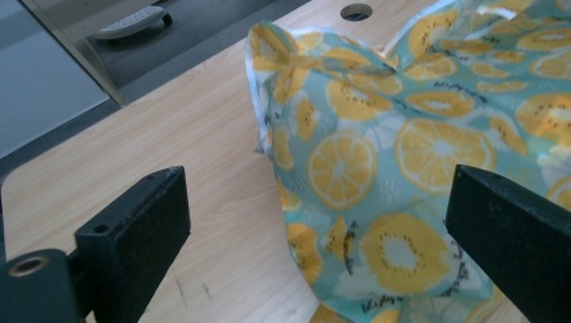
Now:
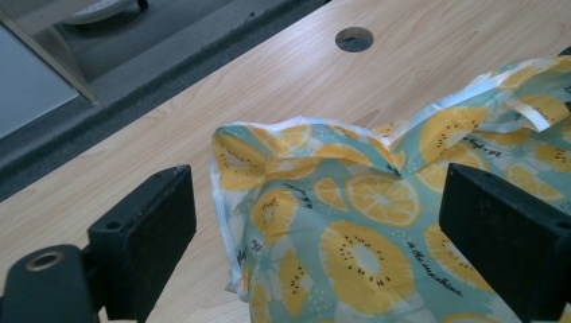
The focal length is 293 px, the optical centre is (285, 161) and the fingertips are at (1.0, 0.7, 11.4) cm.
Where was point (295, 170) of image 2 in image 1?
[310, 64]
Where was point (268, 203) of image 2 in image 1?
[288, 75]
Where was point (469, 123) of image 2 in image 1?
[444, 20]
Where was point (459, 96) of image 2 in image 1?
[435, 5]
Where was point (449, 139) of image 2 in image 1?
[430, 36]
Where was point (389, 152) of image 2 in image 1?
[386, 59]
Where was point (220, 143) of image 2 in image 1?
[257, 35]
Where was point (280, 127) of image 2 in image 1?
[300, 32]
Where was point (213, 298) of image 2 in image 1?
[242, 193]
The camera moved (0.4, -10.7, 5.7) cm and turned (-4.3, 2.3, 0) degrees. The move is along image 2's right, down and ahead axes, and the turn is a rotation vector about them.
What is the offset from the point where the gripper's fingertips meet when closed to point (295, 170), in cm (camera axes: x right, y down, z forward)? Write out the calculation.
Match in image 1: (310, 64)
Lens distortion: small
Corrected for the turn = (310, 64) rotated by (4.3, -2.3, 0) degrees = (299, 39)
Parallax in y = 39 − 170 = -131 px
Pixels from centre = 39 − 161 = -122 px
Depth = (focal length × move down − pixels from centre × move ahead) / parallax = (293 × (-10.7) − (-122) × 5.7) / (-131) = (-3135.1 − (-695.4)) / (-131) = -2439.7 / (-131) = 18.6 cm
Right of the camera = (x − centre x) × depth / focal length = (295 − 285) × 18.6 / 293 = 0.6 cm
Down from the camera = (y − centre y) × depth / focal length = (170 − 161) × 18.6 / 293 = 0.6 cm
From the fingertips = (right, down, depth) − fingertips = (0.6, 0.6, 18.6) − (1.0, 0.7, 11.4) = (-0.4, -0.1, 7.2) cm
Between the fingers? no
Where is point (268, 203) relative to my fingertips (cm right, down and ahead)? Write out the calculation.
Match in image 1: (288, 75)
Lens distortion: small
Corrected for the turn = (288, 75) rotated by (4.3, -2.3, 0) degrees = (276, 50)
Parallax in y = 50 − 203 = -153 px
Pixels from centre = 50 − 161 = -111 px
Depth = (focal length × move down − pixels from centre × move ahead) / parallax = (293 × (-10.7) − (-111) × 5.7) / (-153) = (-3135.1 − (-632.7)) / (-153) = -2502.4 / (-153) = 16.4 cm
Right of the camera = (x − centre x) × depth / focal length = (268 − 285) × 16.4 / 293 = -1.0 cm
Down from the camera = (y − centre y) × depth / focal length = (203 − 161) × 16.4 / 293 = 2.4 cm
From the fingertips = (right, down, depth) − fingertips = (-1.0, 2.4, 16.4) − (1.0, 0.7, 11.4) = (-2.0, 1.7, 5.0) cm
Between the fingers? no
